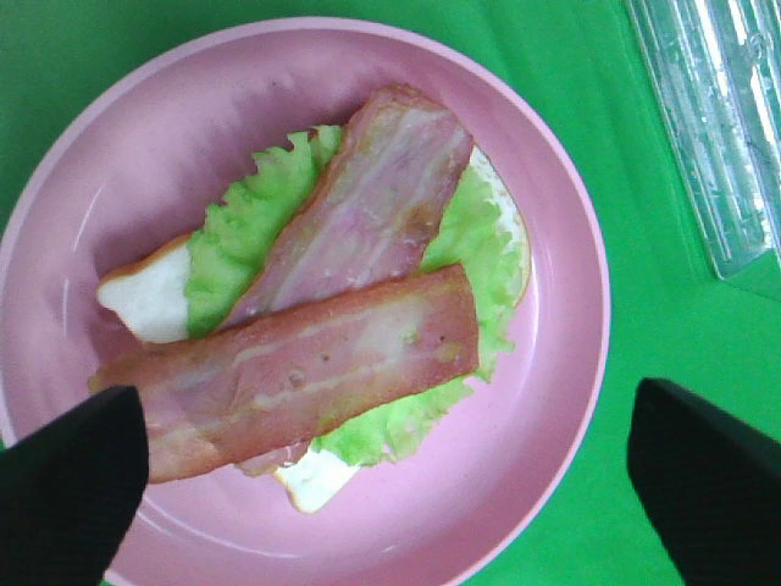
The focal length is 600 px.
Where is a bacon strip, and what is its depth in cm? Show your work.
Position in the image: (239, 393)
Endpoints: (274, 314), (308, 439)
Size in pixels = √((308 - 274)² + (439 - 314)²) = 130 px
True size ≈ 4.5 cm
Distance from the camera = focal length · true size / size in pixels = 600 · 4.5 / 130 = 20.8 cm
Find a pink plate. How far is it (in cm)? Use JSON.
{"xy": [128, 180], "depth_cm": 19.3}
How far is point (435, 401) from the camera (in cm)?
22.1
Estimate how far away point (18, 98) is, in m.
0.192
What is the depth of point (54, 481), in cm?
8.9
